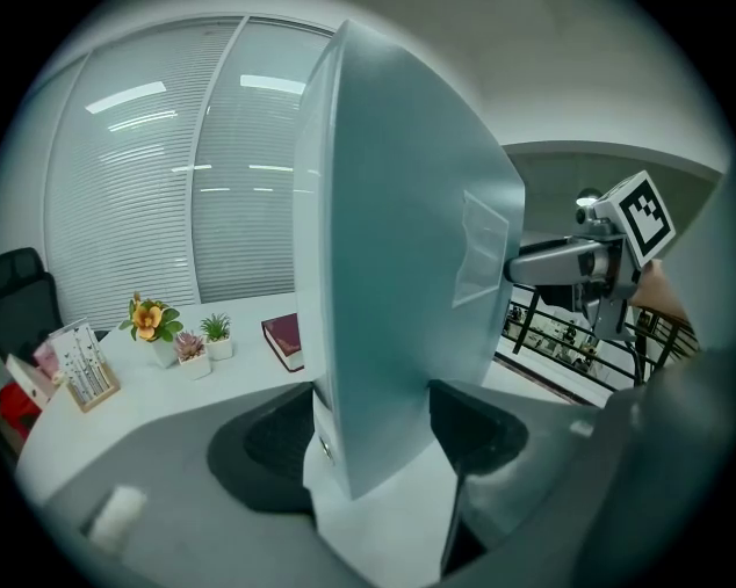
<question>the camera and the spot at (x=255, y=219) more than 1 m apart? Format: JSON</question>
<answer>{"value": false}</answer>
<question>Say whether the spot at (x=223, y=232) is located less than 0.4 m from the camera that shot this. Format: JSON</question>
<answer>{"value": false}</answer>
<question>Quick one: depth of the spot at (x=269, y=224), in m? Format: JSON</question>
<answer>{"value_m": 0.732}</answer>
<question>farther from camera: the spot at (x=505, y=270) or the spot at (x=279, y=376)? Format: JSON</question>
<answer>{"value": "spot at (x=279, y=376)"}</answer>
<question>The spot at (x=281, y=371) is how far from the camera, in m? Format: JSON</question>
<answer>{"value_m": 0.280}</answer>
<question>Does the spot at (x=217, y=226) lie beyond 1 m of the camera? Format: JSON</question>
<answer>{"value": false}</answer>
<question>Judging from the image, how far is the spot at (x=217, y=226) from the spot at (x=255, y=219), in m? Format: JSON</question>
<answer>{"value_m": 0.175}</answer>
